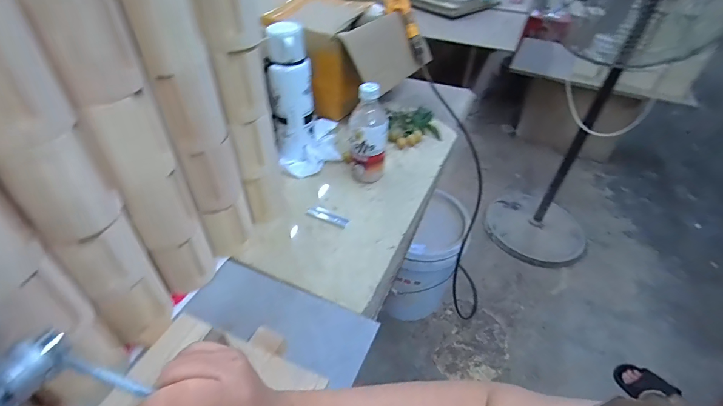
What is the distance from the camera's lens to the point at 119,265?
1.287ft

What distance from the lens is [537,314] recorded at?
128.1 cm

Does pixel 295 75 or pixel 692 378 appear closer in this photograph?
pixel 295 75

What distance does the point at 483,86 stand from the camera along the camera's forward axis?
103.03 inches

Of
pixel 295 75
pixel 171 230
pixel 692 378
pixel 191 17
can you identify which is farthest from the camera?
pixel 692 378

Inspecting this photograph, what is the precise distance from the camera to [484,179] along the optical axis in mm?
1837

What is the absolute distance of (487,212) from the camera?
1613mm

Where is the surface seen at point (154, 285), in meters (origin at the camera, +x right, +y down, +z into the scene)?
(-0.264, 0.106, 0.462)

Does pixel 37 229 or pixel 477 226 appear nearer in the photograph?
pixel 37 229

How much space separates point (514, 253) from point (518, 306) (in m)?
0.236

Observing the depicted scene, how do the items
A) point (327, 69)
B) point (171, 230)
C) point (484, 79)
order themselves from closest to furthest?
point (171, 230) < point (327, 69) < point (484, 79)

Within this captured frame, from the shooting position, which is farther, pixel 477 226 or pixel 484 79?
pixel 484 79

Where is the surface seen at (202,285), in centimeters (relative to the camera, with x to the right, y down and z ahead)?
(-23.1, 11.9, 52.7)

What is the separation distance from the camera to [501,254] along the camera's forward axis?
4.760 feet

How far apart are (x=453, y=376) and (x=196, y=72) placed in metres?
1.094

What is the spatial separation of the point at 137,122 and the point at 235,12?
0.168 meters

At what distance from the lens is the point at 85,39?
303 mm

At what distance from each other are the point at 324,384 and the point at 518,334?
41.13 inches

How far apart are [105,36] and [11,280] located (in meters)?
0.216

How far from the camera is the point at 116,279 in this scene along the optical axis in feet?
1.306

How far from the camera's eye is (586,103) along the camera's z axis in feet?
3.823

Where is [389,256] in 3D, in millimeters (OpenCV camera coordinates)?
(44, 85, 578)

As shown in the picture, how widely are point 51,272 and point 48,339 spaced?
141mm
